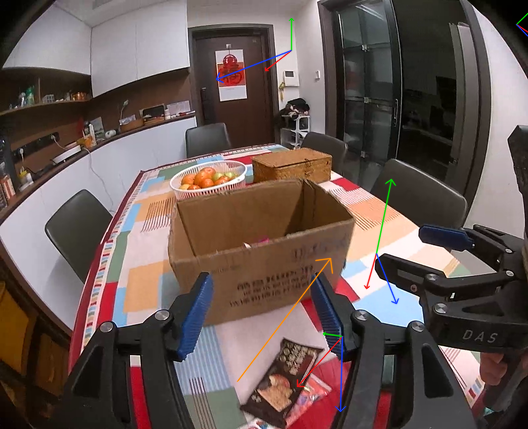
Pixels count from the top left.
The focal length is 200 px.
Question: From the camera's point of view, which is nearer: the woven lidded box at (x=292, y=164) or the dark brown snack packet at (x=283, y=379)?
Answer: the dark brown snack packet

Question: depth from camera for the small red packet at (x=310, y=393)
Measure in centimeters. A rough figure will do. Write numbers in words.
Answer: eighteen centimetres

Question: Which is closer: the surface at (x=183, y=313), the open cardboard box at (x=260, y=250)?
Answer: the surface at (x=183, y=313)

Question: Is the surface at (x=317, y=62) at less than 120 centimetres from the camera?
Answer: no

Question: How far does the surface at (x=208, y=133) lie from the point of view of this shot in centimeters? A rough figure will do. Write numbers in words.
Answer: one hundred fifty-nine centimetres

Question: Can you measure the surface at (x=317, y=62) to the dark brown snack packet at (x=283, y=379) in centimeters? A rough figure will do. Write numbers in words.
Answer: two hundred thirty-six centimetres

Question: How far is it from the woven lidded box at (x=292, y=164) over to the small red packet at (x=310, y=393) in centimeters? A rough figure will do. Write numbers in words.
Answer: fifty-seven centimetres

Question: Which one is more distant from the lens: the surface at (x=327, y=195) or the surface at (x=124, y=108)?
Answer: the surface at (x=124, y=108)

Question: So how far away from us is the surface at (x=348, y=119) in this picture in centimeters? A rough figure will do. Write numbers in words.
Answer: one hundred sixty-five centimetres

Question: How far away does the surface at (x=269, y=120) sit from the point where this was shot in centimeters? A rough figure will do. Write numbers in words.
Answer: two hundred thirty-four centimetres

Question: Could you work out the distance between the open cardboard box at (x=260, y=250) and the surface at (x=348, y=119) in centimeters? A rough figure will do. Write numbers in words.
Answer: one hundred ninety-six centimetres

